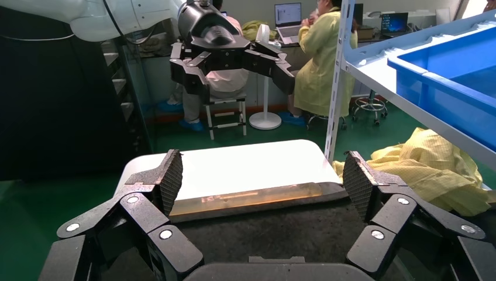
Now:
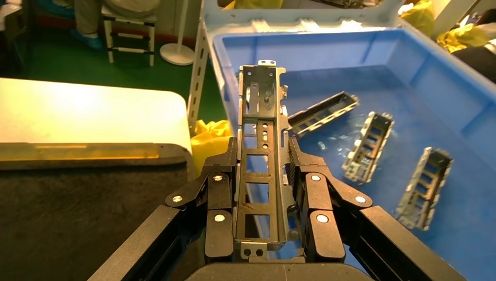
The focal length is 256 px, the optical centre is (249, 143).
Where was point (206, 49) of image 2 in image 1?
[342, 88]
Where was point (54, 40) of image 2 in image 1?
[168, 132]
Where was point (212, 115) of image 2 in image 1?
hidden
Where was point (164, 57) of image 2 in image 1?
[253, 125]
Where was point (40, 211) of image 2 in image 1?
[245, 251]
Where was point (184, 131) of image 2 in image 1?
[331, 170]
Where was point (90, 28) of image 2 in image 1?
[194, 115]
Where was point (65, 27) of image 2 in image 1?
[175, 120]
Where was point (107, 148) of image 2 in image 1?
[276, 192]
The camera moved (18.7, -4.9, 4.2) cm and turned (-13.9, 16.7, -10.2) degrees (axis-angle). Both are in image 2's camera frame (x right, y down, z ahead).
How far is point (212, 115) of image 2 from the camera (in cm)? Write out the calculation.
Same point in image 1: hidden, so can't triangulate
Estimated depth ~ 196.9 cm
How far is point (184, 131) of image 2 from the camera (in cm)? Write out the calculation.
Same point in image 1: (331, 170)
Lens distortion: small
Corrected for the turn = (331, 170) rotated by (13.9, -16.7, 10.2) degrees = (253, 115)
Disparity in x = 253 - 184 = 69 px
Pixels from centre = 253 - 249 = 4 px
Depth = (focal length * move right - pixels from centre * move ahead) / disparity = (256 * 18.7 - 4 * 4.2) / 69 = (4787.2 - 16.8) / 69 = 4770.4 / 69 = 69.1 cm
